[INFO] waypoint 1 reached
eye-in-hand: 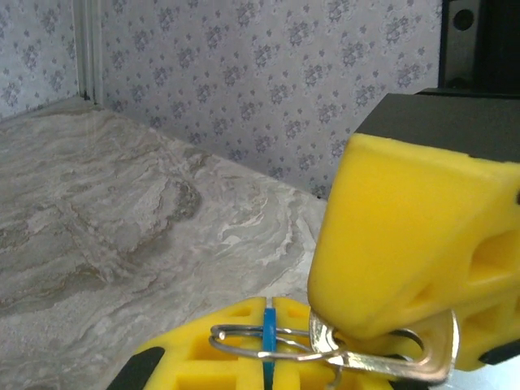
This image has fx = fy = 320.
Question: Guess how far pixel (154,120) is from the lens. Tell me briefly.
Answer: The camera is 33.2 in from pixel (154,120).

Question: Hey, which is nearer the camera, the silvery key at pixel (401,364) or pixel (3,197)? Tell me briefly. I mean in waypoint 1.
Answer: The silvery key at pixel (401,364) is the nearer one.

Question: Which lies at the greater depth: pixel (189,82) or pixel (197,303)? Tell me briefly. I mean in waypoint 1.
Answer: That would be pixel (189,82).

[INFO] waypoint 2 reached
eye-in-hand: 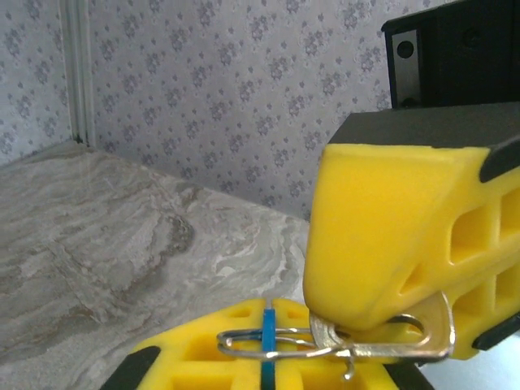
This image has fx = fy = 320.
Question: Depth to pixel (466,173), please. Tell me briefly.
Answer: It's roughly 2.1 in from the lens.

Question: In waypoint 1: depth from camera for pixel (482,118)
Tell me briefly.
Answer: The camera is 2.6 in from pixel (482,118).

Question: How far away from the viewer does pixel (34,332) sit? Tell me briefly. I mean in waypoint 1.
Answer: 14.1 in.

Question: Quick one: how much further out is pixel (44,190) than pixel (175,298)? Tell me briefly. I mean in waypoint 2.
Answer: That's about 5.4 in.

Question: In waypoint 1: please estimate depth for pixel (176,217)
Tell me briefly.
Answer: Somewhere near 22.0 in.

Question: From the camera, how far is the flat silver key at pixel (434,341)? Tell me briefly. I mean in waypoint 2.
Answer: That's 2.5 in.

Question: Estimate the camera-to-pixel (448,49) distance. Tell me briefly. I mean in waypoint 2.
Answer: I'd say 3.9 in.

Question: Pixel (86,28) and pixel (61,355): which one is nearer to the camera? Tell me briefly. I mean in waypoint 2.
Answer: It looks like pixel (61,355) is nearer.

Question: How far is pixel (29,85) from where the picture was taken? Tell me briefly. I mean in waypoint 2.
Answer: The camera is 26.8 in from pixel (29,85).

